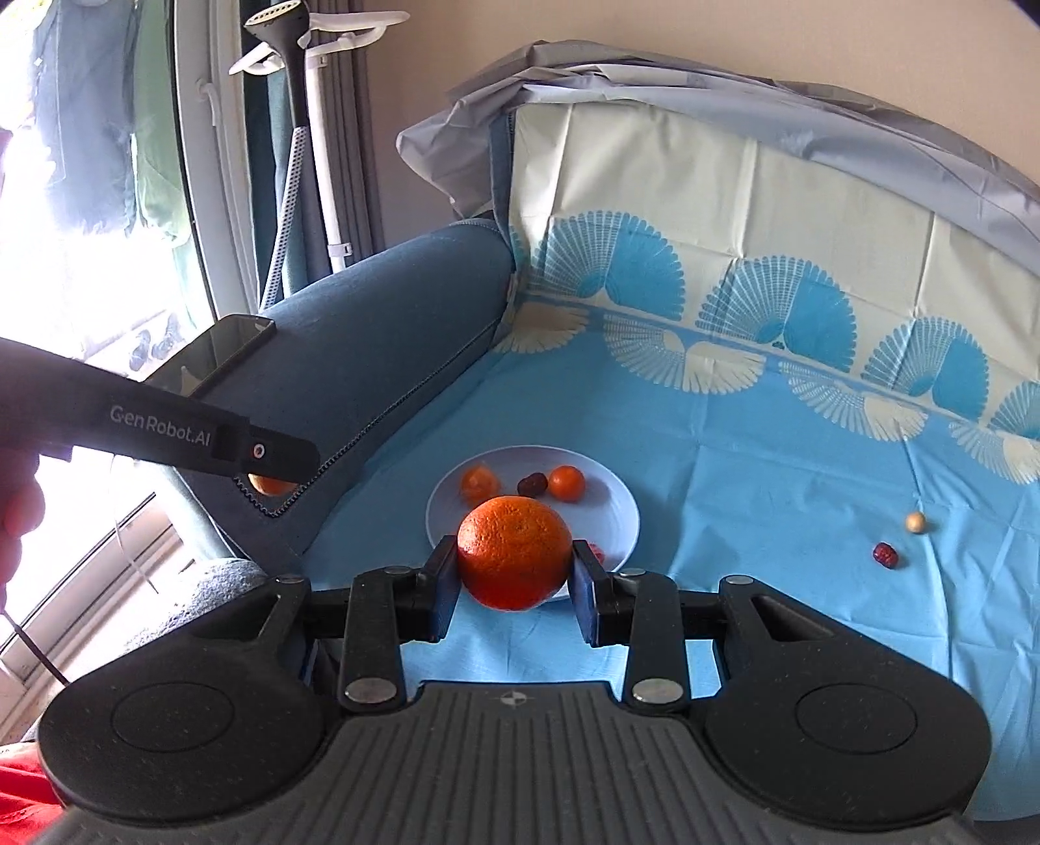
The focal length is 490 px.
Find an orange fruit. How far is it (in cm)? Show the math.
Pixel: (514, 544)
Edge pixels: (458, 553), (572, 553)
Apparent size = 572 - 458 = 114 px
Real size ~ 3.1 cm
Depth = focal length * real size / apparent size = 490 * 3.1 / 114 = 13.3 cm
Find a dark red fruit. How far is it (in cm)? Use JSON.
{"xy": [886, 556], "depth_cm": 37.9}
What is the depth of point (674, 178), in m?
0.643
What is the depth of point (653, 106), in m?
0.604
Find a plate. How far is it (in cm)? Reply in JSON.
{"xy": [604, 517], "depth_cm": 46.1}
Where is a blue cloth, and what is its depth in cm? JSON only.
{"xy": [749, 482], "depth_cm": 49.6}
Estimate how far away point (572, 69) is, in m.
0.636
